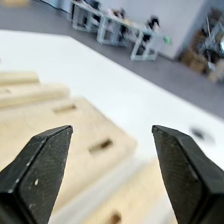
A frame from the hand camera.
> Which object lies further away from the lens, the board seen at (22, 130) or pixel (46, 169)?
board seen at (22, 130)
> What is the distance between the camera and pixel (51, 143), in cm?
7
> Estimate the distance between the camera and pixel (85, 187). Give it in cm.
14
> closer one? pixel (13, 118) / pixel (56, 141)
pixel (56, 141)
> Can you tell how far pixel (29, 151) is from the camera, in cm?
6
> I need the actual distance from the board seen at (22, 130) to pixel (56, 141), not the on-screen one. Give it in cm.
11
